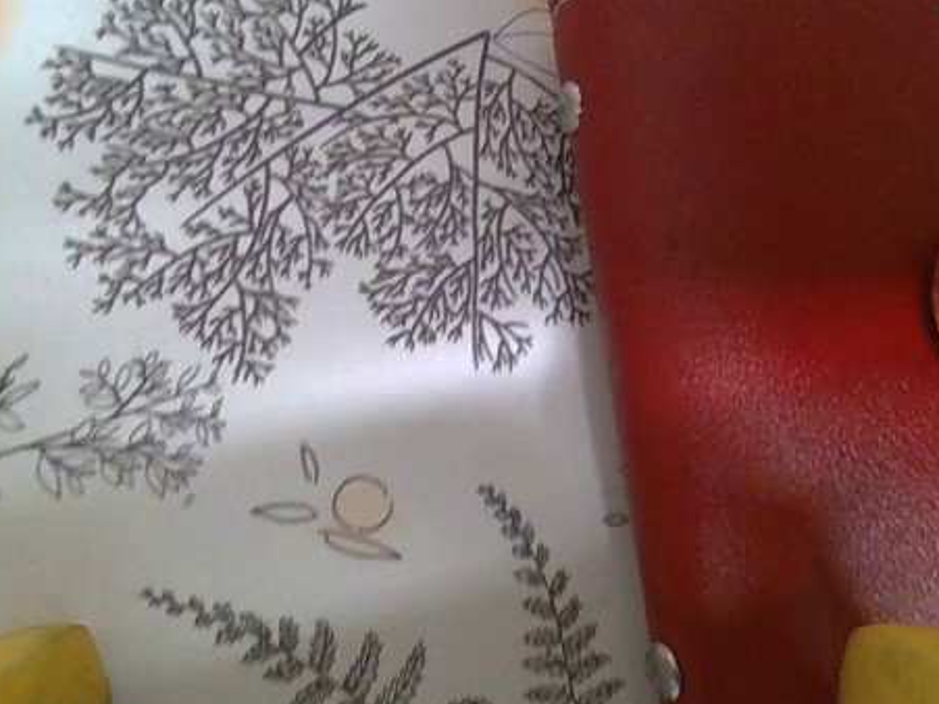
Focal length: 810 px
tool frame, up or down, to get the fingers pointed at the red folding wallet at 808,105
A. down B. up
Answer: B
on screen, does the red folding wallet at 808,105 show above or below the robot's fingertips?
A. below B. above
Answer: B
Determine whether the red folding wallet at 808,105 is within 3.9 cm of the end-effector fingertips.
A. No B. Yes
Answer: A
